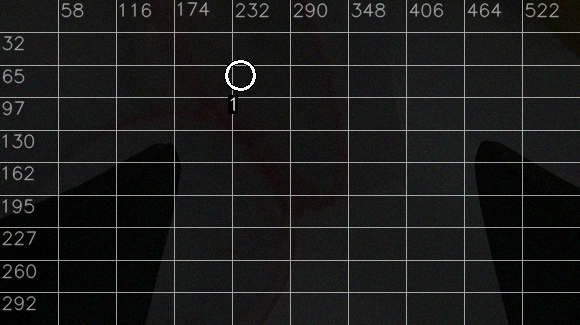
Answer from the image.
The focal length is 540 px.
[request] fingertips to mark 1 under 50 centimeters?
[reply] yes
